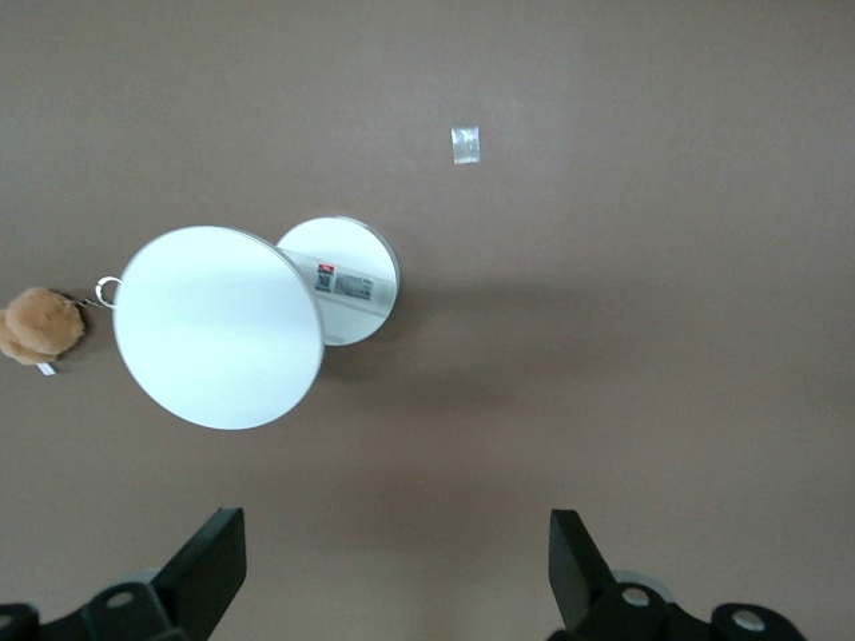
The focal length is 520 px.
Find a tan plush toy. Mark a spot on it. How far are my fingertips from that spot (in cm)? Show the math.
Where the fingertips would meet: pixel (399, 521), depth: about 16.4 cm
Tan plush toy: pixel (38, 326), depth: about 47.6 cm
Forward = object depth - fingertip depth = 47.6 - 16.4 = 31.2 cm
Right of the fingertips: about -35.5 cm
Down from the fingertips: about -6.2 cm
Straight-line distance = sqrt(forward^2 + right^2 + down^2) = sqrt(31.2^2 + (-35.5)^2 + (-6.2)^2) = 47.7 cm
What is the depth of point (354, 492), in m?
0.560
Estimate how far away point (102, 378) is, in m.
0.531
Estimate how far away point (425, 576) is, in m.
0.585
